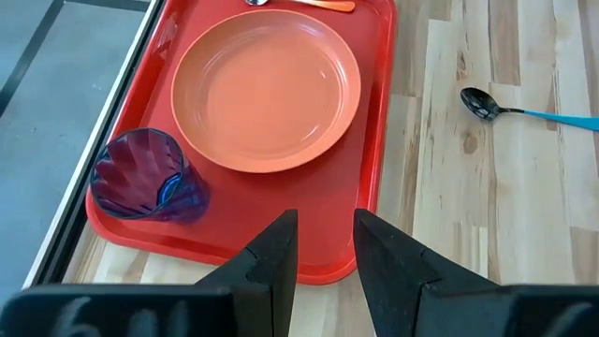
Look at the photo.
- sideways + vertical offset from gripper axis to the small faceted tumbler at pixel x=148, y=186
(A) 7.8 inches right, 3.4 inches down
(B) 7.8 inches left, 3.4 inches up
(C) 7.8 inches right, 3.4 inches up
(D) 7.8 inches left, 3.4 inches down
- D
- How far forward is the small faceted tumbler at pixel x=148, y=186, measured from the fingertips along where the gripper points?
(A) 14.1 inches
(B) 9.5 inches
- B
